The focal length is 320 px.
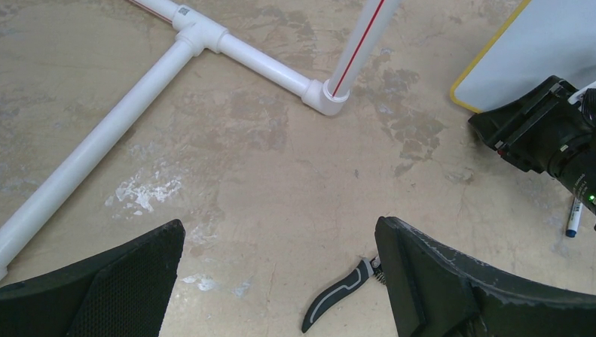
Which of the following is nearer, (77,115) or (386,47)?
(77,115)

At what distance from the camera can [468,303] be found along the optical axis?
0.070 metres

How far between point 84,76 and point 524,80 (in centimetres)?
55.0

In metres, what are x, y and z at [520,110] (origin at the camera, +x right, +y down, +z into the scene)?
(0.255, -0.066, 0.365)

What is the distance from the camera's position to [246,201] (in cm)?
37.3

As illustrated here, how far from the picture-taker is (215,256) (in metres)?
0.347

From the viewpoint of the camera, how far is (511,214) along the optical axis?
432 mm

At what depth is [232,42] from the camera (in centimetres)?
40.6

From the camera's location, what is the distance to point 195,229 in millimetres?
353

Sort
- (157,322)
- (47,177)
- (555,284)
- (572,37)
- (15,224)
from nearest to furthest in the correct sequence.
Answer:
(157,322) → (15,224) → (47,177) → (572,37) → (555,284)

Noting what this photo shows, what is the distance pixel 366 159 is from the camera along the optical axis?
0.418m

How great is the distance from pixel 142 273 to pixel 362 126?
0.371 metres

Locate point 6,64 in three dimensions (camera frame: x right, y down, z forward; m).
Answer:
(-0.336, -0.120, 0.374)

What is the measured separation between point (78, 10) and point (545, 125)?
575 millimetres

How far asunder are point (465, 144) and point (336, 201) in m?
0.216

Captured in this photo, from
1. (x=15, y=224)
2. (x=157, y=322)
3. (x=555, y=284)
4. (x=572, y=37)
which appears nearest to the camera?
(x=157, y=322)

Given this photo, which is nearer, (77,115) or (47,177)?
(47,177)

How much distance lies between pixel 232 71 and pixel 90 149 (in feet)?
0.623

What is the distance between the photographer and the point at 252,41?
0.446 meters

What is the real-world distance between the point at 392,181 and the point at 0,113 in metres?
0.458

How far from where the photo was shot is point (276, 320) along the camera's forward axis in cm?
33.8

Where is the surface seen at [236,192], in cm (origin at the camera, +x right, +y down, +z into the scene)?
(-7.0, 2.7, 37.4)

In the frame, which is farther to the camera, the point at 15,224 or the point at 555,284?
the point at 555,284
